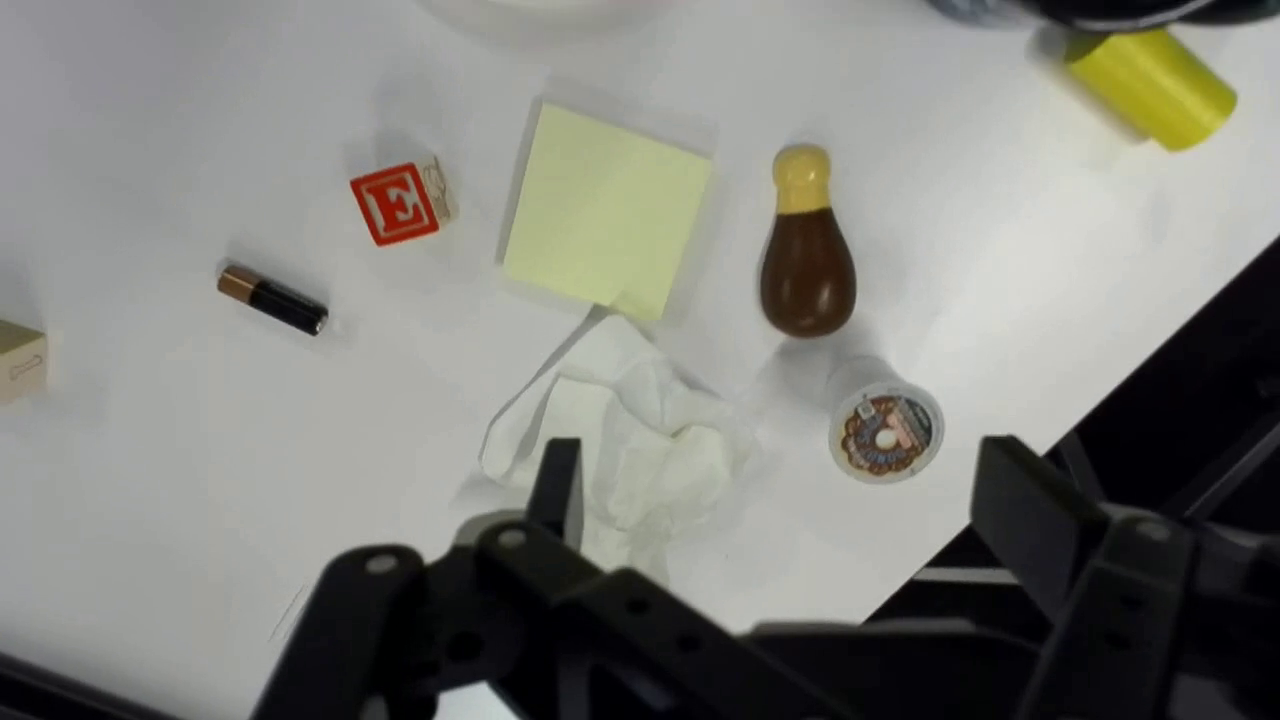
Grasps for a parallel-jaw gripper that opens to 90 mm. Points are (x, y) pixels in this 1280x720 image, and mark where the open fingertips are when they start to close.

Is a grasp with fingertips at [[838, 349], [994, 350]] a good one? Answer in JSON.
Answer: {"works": false, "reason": "slips"}

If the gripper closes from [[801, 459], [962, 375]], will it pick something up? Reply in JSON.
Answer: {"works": true}

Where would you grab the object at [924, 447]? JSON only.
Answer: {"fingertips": [[805, 443], [946, 373]]}

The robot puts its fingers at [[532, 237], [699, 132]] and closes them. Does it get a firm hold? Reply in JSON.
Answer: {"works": false, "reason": "finger_hits_object"}

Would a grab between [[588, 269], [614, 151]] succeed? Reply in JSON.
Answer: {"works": false, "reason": "too_narrow"}

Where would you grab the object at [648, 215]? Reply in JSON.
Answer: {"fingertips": [[509, 185], [697, 246]]}

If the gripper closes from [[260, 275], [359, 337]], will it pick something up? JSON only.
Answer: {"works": false, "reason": "finger_hits_object"}

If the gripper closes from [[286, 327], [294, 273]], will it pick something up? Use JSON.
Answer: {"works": true}

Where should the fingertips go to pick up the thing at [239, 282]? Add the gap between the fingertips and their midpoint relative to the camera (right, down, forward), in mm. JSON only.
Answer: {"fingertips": [[270, 326], [290, 265]], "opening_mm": 35, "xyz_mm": [-175, -32, 355]}

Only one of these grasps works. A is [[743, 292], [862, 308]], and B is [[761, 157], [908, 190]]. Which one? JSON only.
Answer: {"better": "A", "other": "slips"}

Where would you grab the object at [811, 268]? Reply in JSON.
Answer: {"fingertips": [[735, 271], [877, 295]]}

